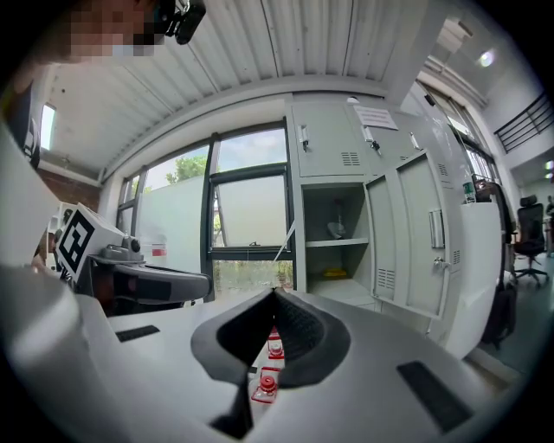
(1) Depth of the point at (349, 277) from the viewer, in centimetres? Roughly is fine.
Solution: 62 centimetres
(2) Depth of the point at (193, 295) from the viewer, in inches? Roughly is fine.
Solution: 5 inches
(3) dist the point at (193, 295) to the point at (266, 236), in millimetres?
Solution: 1205 millimetres
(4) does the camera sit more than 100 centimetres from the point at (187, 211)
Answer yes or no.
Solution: yes
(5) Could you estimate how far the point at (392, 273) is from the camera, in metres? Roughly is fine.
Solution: 0.31 metres
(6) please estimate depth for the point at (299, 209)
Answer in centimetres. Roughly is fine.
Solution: 45 centimetres
